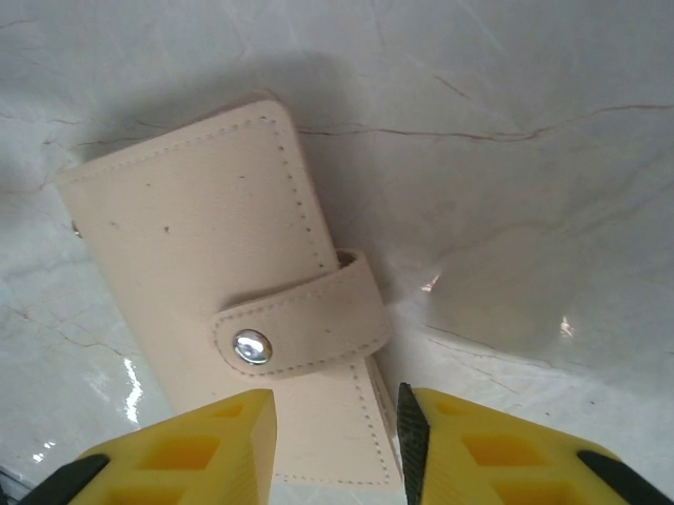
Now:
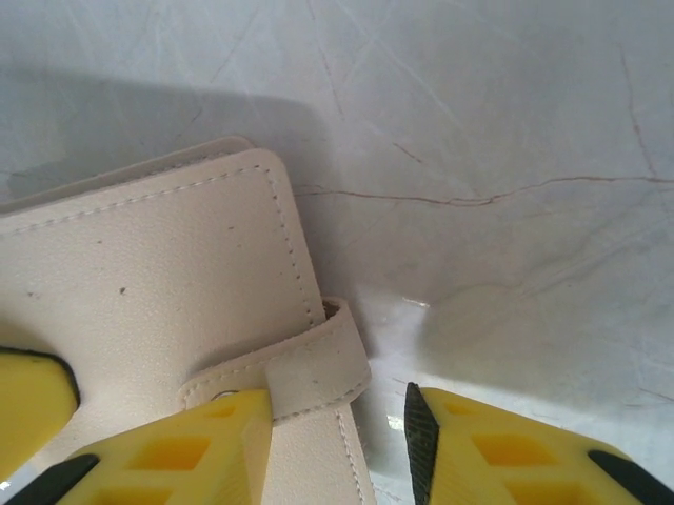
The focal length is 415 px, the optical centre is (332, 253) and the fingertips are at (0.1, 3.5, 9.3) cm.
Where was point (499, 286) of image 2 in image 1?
[539, 226]
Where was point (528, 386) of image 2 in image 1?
[564, 332]
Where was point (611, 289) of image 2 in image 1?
[659, 227]
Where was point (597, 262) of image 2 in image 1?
[646, 198]
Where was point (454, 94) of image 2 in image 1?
[500, 20]
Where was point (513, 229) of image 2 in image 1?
[557, 165]
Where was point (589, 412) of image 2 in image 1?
[626, 362]
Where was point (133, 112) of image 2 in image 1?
[177, 54]
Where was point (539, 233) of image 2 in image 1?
[584, 167]
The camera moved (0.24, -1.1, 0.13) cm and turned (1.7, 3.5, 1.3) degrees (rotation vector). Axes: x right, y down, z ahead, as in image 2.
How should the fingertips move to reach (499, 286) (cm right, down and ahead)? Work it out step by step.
In image 1: (539, 226)
Lens distortion: small
Corrected for the turn = (539, 226) rotated by (-1.7, -3.5, -1.3) degrees = (507, 235)
Disparity in y = 235 - 286 = -51 px
Pixels from centre = 235 - 253 = -18 px
Depth = (focal length × move down - pixels from centre × move ahead) / disparity = (415 × (-1.1) - (-18) × 0.13) / (-51) = (-456.5 - (-2.34)) / (-51) = -454.16 / (-51) = 8.9 cm
Right of the camera = (x - centre x) × depth / focal length = (499 - 332) × 8.9 / 415 = 3.6 cm
Down from the camera = (y - centre y) × depth / focal length = (286 - 253) × 8.9 / 415 = 0.7 cm
From the fingertips = (right, down, depth) - fingertips = (3.6, 0.7, 8.9) - (0.1, 3.5, 9.3) = (3.5, -2.8, -0.4) cm
Between the fingers? no
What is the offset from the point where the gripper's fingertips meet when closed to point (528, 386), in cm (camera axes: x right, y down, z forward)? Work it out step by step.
In image 1: (564, 332)
Lens distortion: small
Corrected for the turn = (564, 332) rotated by (-1.7, -3.5, -1.3) degrees = (535, 337)
Disparity in y = 337 - 386 = -49 px
Pixels from centre = 337 - 253 = 84 px
Depth = (focal length × move down - pixels from centre × move ahead) / disparity = (415 × (-1.1) - 84 × 0.13) / (-49) = (-456.5 - 10.92) / (-49) = -467.42 / (-49) = 9.5 cm
Right of the camera = (x - centre x) × depth / focal length = (528 - 332) × 9.5 / 415 = 4.5 cm
Down from the camera = (y - centre y) × depth / focal length = (386 - 253) × 9.5 / 415 = 3.0 cm
From the fingertips = (right, down, depth) - fingertips = (4.5, 3.0, 9.5) - (0.1, 3.5, 9.3) = (4.4, -0.5, 0.2) cm
Between the fingers? maybe
